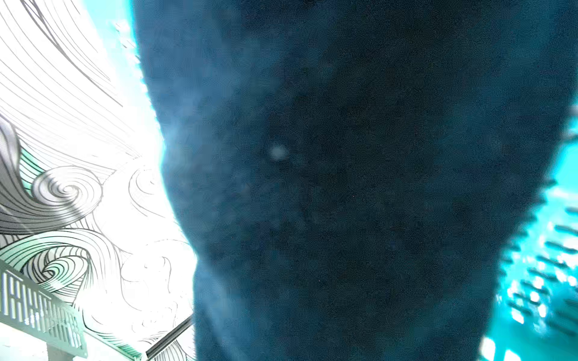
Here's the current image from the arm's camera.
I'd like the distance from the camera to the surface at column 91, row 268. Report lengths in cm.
52.9
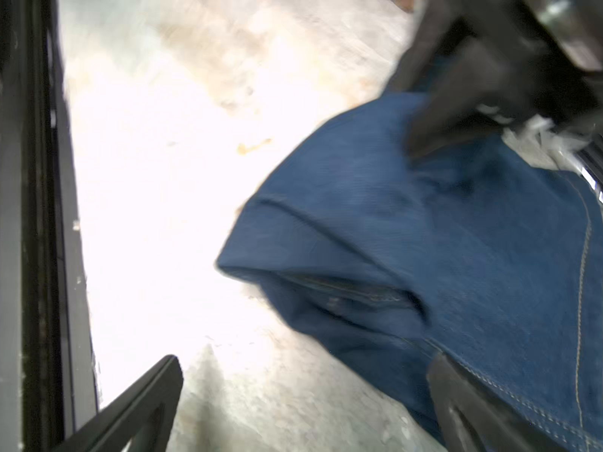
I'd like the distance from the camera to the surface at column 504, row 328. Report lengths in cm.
15.6
